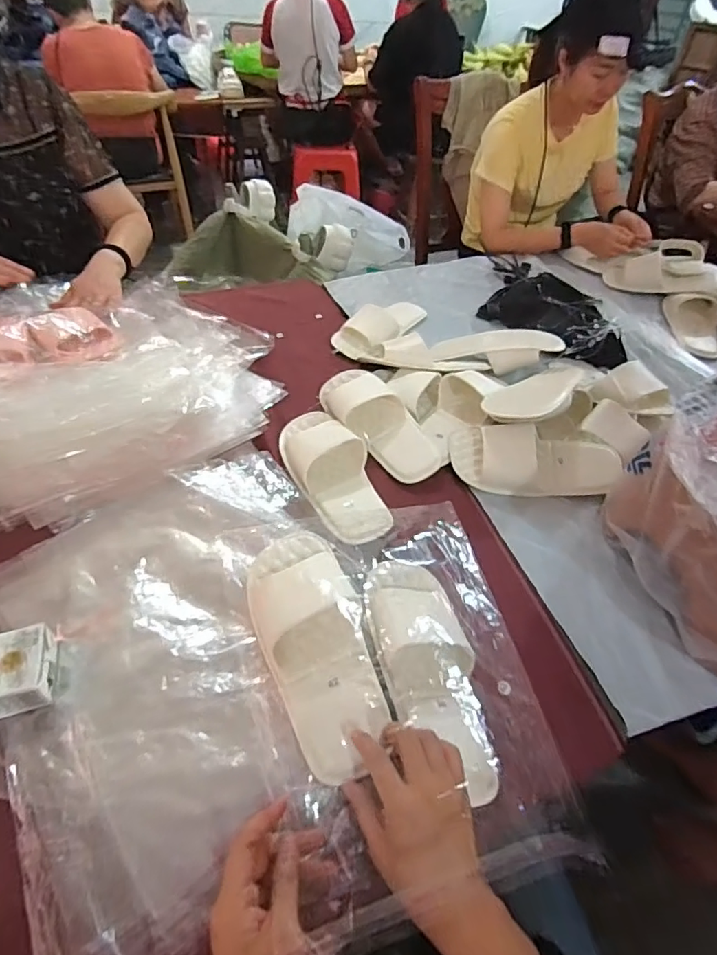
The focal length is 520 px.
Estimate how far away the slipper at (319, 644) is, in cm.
50.0
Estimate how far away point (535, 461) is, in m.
0.698
